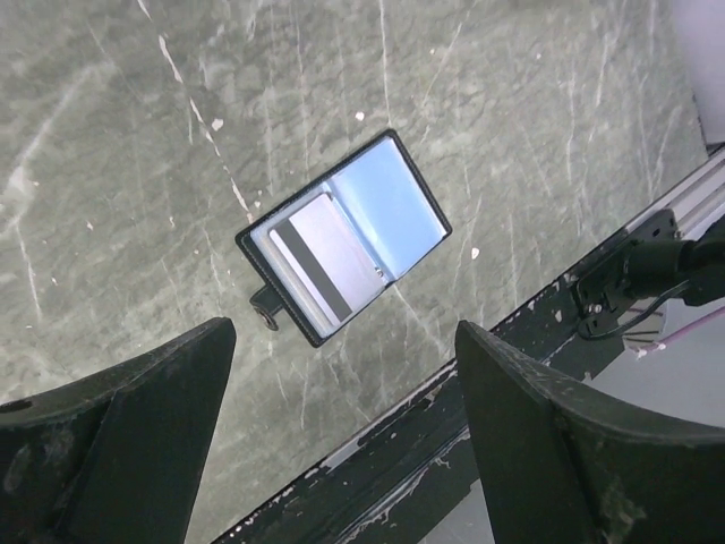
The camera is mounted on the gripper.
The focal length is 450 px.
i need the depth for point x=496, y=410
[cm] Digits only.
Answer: 10.6
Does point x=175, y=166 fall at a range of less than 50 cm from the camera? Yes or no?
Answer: yes
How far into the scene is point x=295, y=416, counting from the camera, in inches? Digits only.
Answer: 13.1
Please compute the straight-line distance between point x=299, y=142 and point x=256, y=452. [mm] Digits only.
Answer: 230
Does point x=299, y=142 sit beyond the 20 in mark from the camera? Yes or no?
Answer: no
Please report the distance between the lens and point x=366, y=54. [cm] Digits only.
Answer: 35.6
